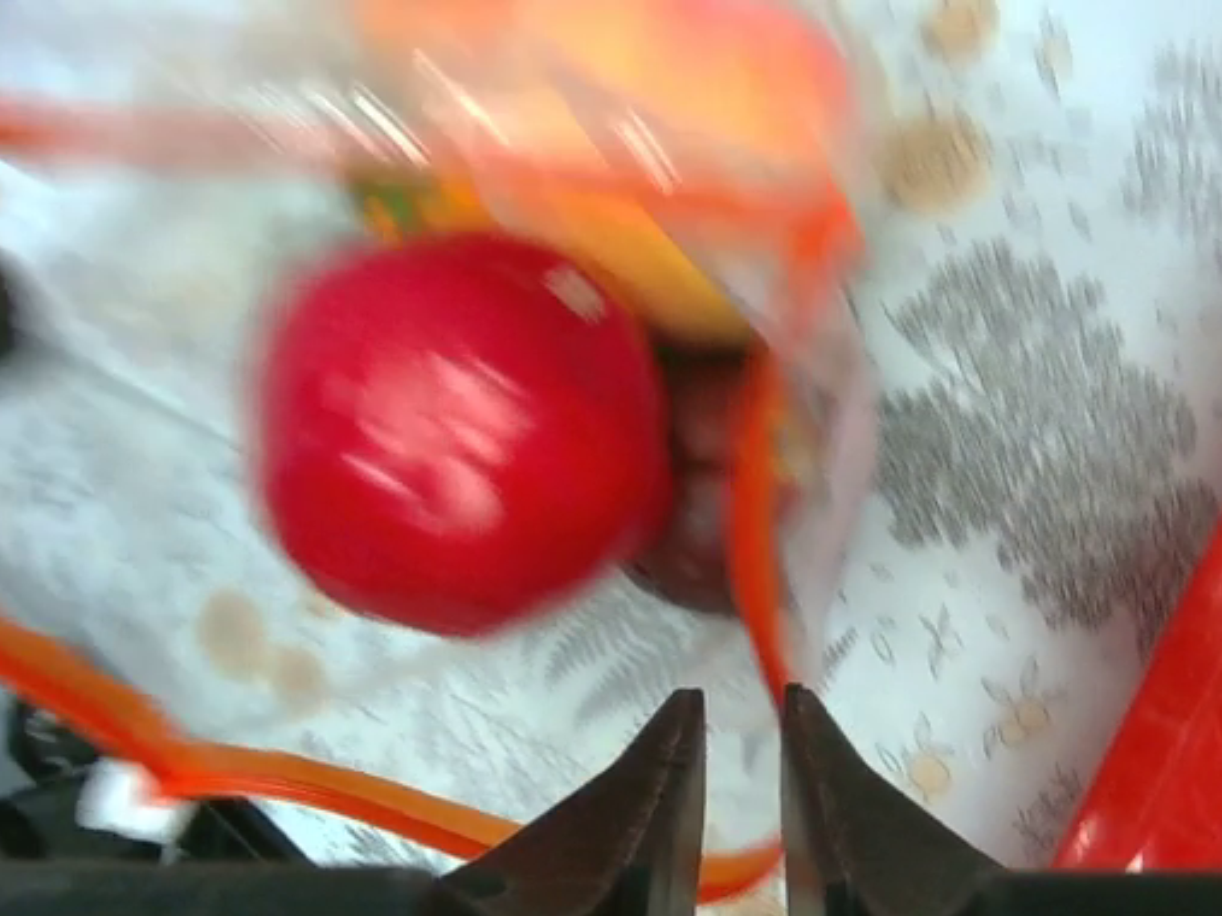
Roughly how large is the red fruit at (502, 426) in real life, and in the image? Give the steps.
Real span ~ 6.5 cm
Edges: (259, 475), (661, 395)
Span in the image = sqrt((661 - 259)**2 + (475 - 395)**2) = 410 px
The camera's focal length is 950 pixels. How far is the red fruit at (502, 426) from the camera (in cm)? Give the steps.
Depth = focal length * real span / span in the image = 950 * 6.5 / 410 = 15.1 cm
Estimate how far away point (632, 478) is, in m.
0.157
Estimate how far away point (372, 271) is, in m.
0.141
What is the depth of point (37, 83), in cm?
41.2
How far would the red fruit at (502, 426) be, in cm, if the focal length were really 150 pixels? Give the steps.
Depth = focal length * real span / span in the image = 150 * 6.5 / 410 = 2.4 cm
